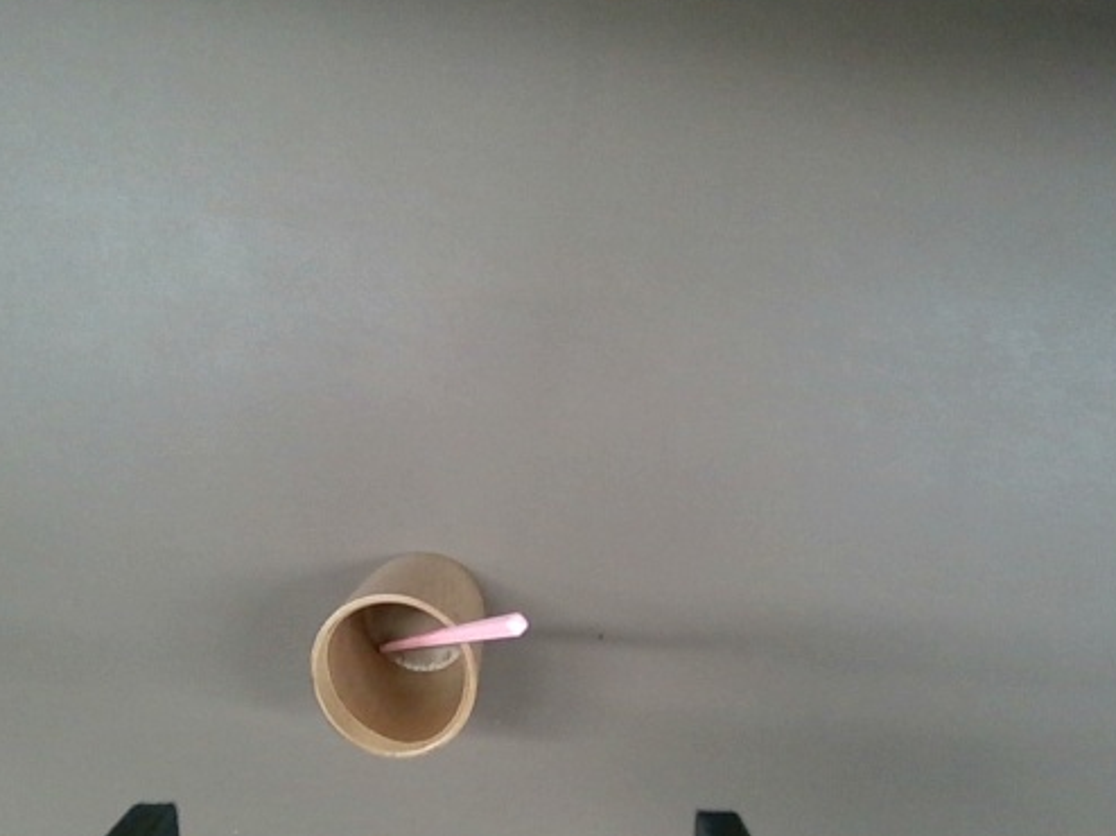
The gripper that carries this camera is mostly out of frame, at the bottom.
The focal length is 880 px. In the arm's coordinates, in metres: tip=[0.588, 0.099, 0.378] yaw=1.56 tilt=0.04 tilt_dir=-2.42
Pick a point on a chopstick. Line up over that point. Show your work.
Chopstick: at (452, 638)
Where the gripper would land: (495, 555)
Error right in the picture ≈ -0.016 m
Error up in the picture ≈ -0.019 m
Picture right, in the arm's axes = (cos(yaw), sin(yaw)) = (cos(1.56), sin(1.56)) = (0.011, 1.000)
Picture up, in the arm's axes = (-sin(yaw), cos(yaw)) = (-1.000, 0.011)
Move = error right * picture right + error up * picture up = -0.016 * (0.011, 1.000) + (-0.019) * (-1.000, 0.011) = (0.019, -0.016) m
Goal = tip + move = (0.588, 0.099) + (0.019, -0.016) = (0.607, 0.083) m
Length of the move = sqrt(0.019^2 + (-0.016)^2) = 0.025 m
Lined up already (within 0.02 m)? 0.025 >= 0.02, so no
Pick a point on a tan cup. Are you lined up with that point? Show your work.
Tan cup: at (396, 685)
Where the gripper would land: (495, 555)
Error right in the picture ≈ -0.056 m
Error up in the picture ≈ -0.070 m
Picture right, in the arm's axes = (cos(yaw), sin(yaw)) = (cos(1.56), sin(1.56)) = (0.011, 1.000)
Picture up, in the arm's axes = (-sin(yaw), cos(yaw)) = (-1.000, 0.011)
Move = error right * picture right + error up * picture up = -0.056 * (0.011, 1.000) + (-0.070) * (-1.000, 0.011) = (0.069, -0.057) m
Goal = tip + move = (0.588, 0.099) + (0.069, -0.057) = (0.657, 0.042) m
Length of the move = sqrt(0.069^2 + (-0.057)^2) = 0.089 m
Lined up (within 0.02 m)? 0.089 >= 0.02, so no
